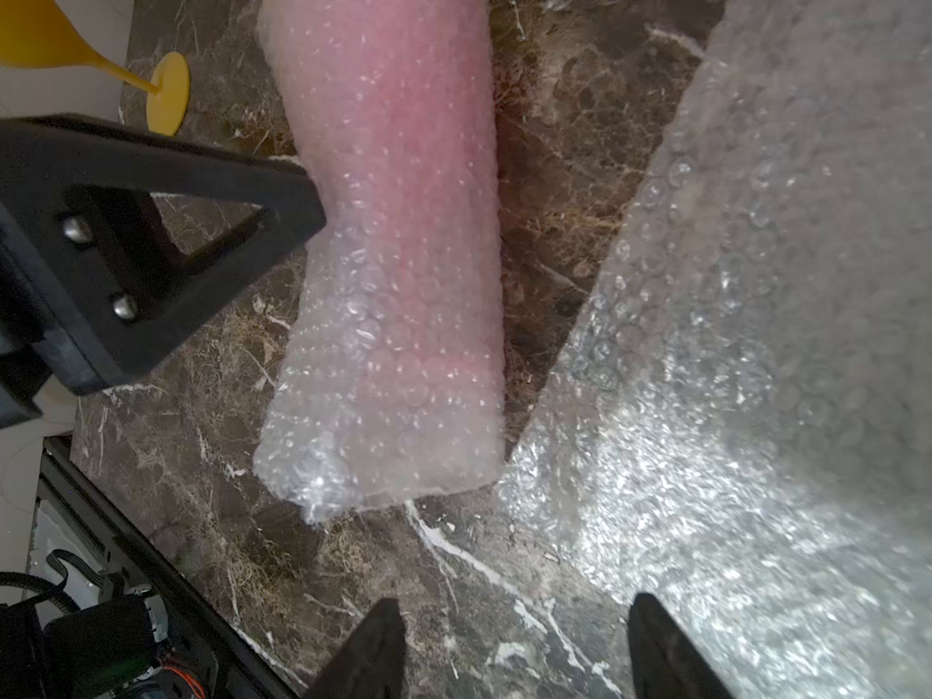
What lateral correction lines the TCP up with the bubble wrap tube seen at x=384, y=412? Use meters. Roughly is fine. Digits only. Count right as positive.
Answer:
-0.05
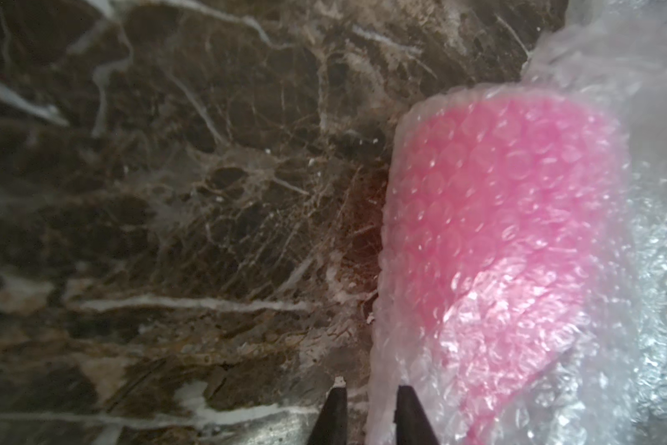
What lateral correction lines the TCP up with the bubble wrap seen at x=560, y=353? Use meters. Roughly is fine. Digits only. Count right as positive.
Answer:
+0.07
